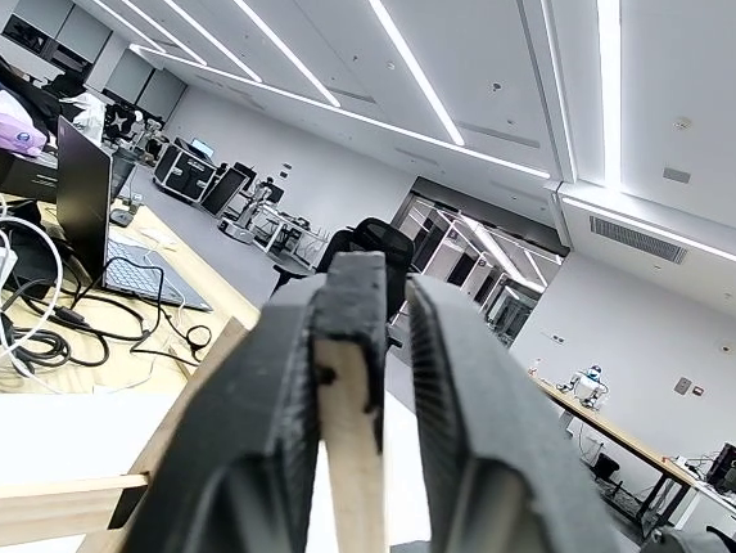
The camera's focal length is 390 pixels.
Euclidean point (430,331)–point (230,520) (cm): 4.2
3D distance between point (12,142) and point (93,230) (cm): 41.8
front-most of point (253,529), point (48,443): point (253,529)
